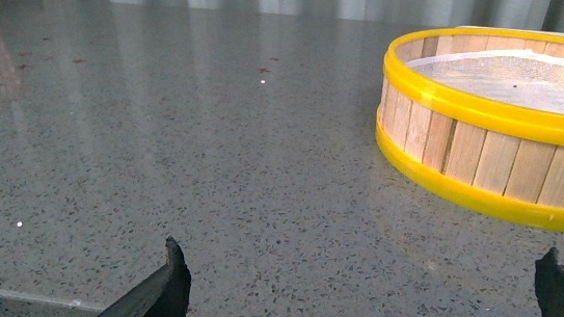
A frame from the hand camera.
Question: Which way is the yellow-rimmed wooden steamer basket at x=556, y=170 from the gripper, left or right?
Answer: right

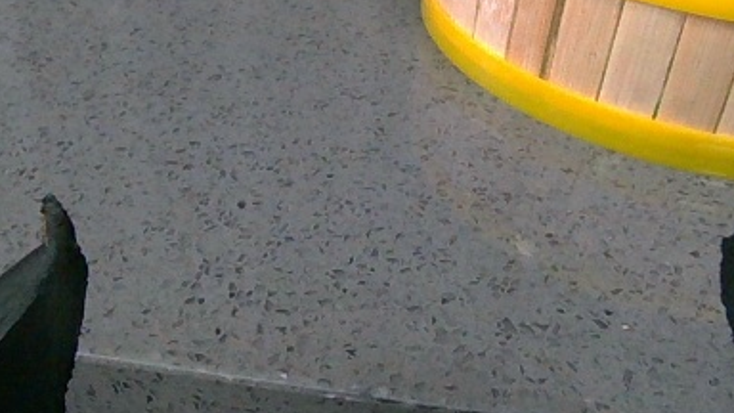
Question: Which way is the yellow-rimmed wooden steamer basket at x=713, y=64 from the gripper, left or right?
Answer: right

